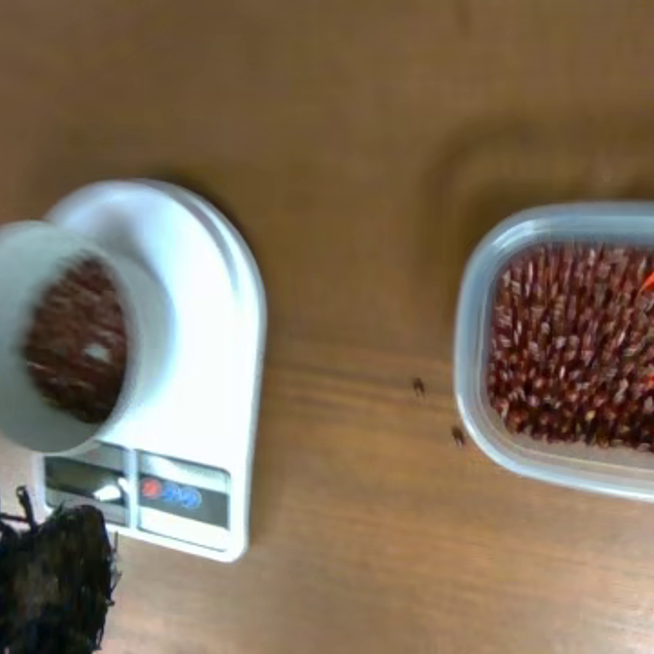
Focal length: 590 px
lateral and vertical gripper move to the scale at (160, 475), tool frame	0.151 meters to the left, 0.166 meters down
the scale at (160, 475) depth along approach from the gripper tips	0.222 meters
